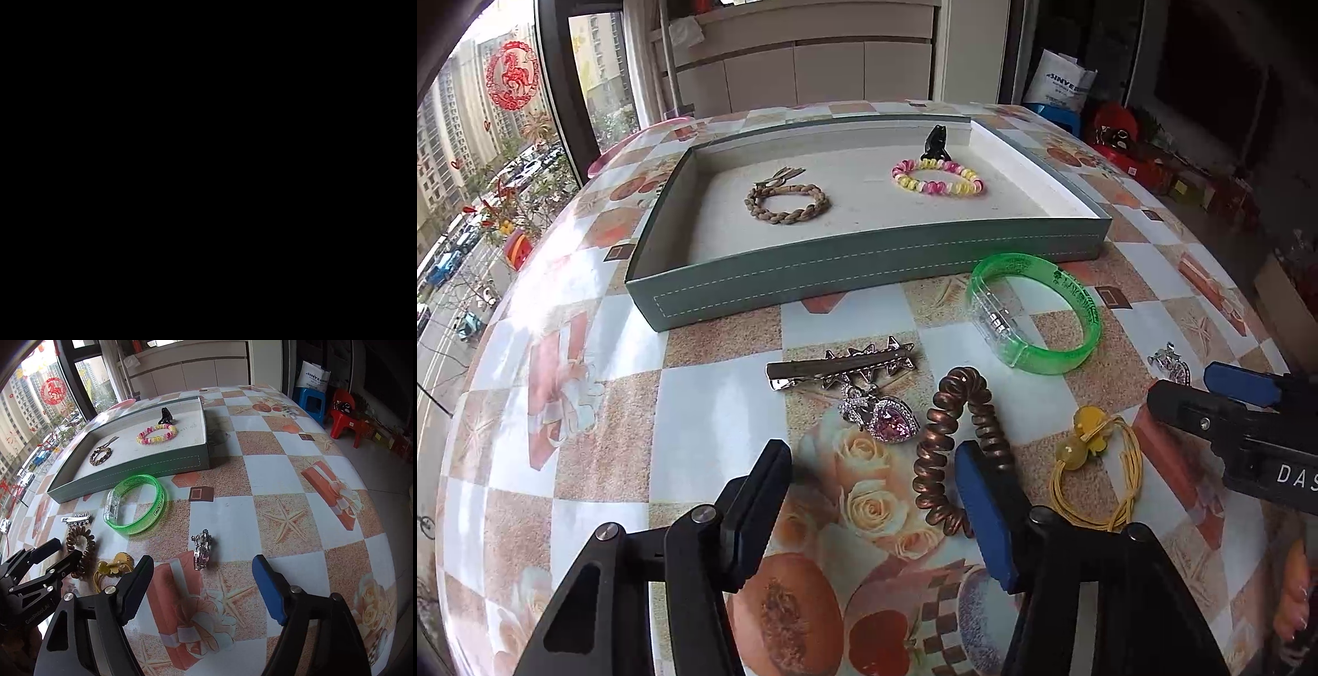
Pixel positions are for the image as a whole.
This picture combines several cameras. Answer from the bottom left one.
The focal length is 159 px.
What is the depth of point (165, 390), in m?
1.13
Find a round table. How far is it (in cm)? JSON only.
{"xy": [283, 485], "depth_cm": 15.6}
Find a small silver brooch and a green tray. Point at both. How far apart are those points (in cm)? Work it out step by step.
Small silver brooch: at (202, 552), depth ≈ 11.8 cm
Green tray: at (134, 469), depth ≈ 17.1 cm
Gap across the image ≈ 11.6 cm
Depth gap = 17.1 - 11.8 = 5.3 cm
Distance = sqrt(gap across the image^2 + depth gap^2) = sqrt(11.6^2 + 5.3^2) = 12.8 cm
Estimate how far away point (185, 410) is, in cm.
28.6
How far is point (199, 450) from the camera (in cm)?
15.8
